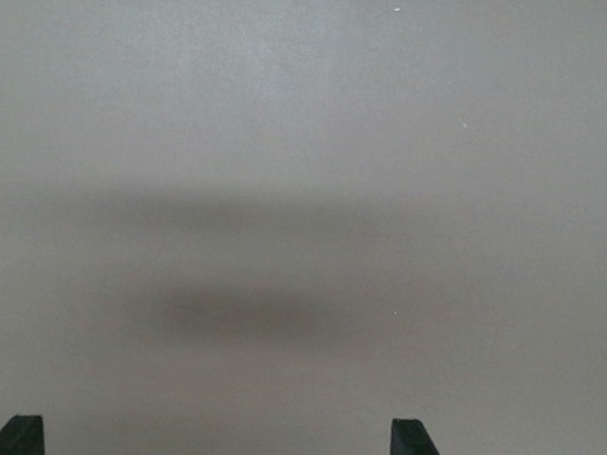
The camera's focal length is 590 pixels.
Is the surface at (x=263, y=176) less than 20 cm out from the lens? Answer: No
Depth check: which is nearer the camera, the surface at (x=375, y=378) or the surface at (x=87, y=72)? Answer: The surface at (x=87, y=72)
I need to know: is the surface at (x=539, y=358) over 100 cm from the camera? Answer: No
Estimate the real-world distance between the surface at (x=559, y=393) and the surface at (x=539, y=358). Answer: About 3.6 cm
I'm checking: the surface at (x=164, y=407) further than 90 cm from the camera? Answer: No
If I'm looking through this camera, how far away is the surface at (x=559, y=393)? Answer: About 51.3 cm
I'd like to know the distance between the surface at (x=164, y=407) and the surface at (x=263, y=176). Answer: About 20.8 cm
